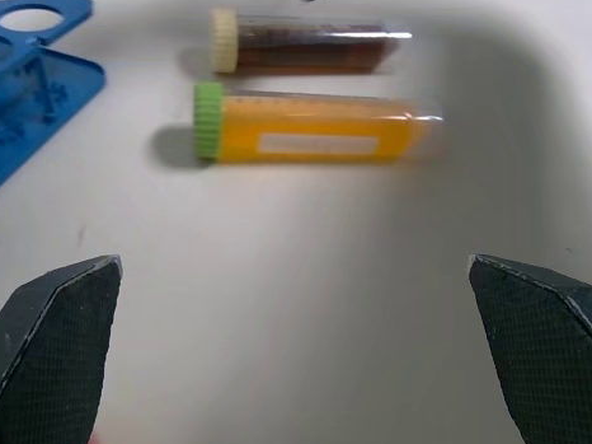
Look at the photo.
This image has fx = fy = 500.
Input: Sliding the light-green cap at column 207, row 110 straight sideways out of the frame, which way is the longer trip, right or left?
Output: right
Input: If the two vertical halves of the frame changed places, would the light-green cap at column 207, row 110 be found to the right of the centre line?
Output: yes
